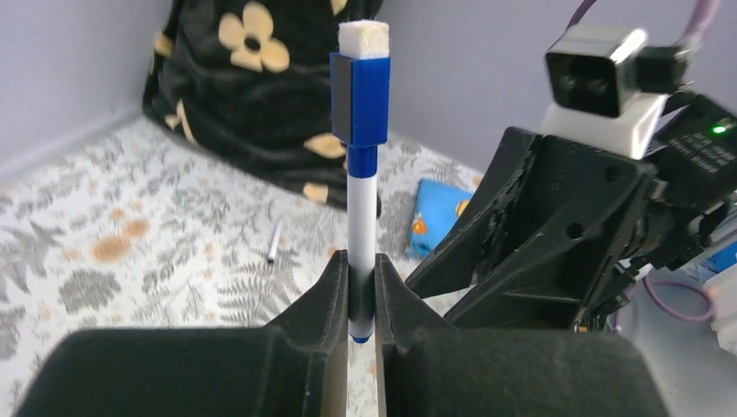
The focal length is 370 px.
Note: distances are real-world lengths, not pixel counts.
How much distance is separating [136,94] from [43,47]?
0.549 feet

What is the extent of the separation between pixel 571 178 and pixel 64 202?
60.9 cm

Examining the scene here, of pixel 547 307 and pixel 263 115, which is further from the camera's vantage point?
pixel 263 115

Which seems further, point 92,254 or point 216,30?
point 216,30

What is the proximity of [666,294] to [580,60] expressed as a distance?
65.3 cm

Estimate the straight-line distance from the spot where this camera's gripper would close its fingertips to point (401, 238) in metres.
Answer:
0.45

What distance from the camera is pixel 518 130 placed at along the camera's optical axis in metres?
0.22

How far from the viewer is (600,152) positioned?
0.623 ft

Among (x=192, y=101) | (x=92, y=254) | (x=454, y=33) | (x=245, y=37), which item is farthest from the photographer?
(x=454, y=33)

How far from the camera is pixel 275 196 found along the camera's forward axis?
596mm

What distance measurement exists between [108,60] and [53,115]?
0.12m

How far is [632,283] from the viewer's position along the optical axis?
0.43 meters

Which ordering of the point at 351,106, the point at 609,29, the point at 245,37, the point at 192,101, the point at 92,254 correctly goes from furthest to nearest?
the point at 192,101 > the point at 245,37 > the point at 92,254 > the point at 609,29 > the point at 351,106

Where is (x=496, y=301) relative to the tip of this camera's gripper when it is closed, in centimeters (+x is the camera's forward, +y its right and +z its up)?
(3.6, 6.5, -2.5)

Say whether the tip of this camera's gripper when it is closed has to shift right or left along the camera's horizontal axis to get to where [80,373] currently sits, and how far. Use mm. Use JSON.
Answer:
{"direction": "left", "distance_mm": 22}

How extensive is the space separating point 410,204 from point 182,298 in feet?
1.24

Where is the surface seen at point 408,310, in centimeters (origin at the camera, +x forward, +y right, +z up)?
(8.7, 0.9, -2.3)

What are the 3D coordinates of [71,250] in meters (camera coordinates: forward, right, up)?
(0.464, -0.375, -0.048)

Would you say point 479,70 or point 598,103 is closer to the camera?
point 598,103

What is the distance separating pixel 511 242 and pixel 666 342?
0.54 metres

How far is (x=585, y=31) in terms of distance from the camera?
0.20m

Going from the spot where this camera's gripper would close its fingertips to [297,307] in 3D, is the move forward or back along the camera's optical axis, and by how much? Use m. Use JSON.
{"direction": "back", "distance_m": 0.061}

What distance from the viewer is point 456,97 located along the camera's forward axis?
739 millimetres

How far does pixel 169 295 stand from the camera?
455 mm

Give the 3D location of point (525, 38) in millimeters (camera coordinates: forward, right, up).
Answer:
(635, 265, 298)

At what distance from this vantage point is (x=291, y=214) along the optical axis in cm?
58.1

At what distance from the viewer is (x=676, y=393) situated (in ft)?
1.72
